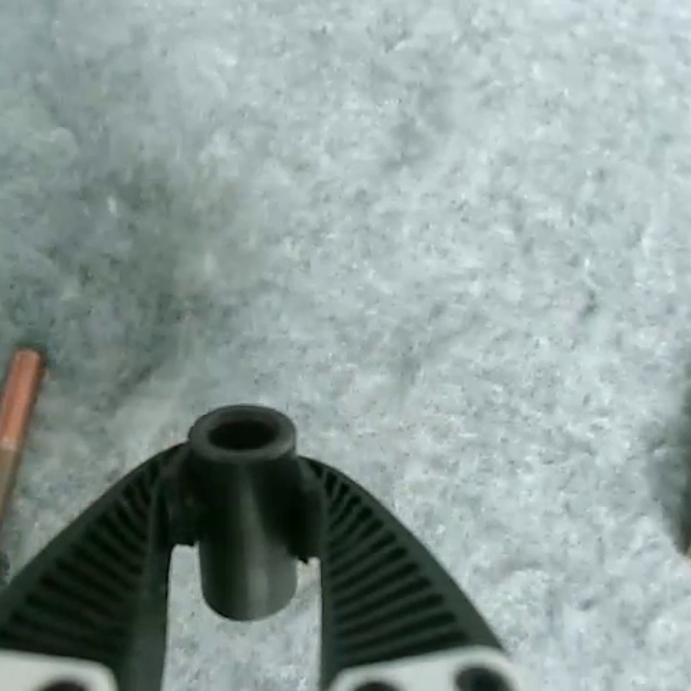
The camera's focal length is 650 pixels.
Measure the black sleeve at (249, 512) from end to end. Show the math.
True size: about 4.0 cm
Endpoints: (207, 413), (288, 602)
Size in the image = sqrt((288 - 207)^2 + (602 - 413)^2) = 206 px
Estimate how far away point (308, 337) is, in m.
0.20
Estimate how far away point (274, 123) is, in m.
0.21
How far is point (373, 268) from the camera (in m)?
0.21
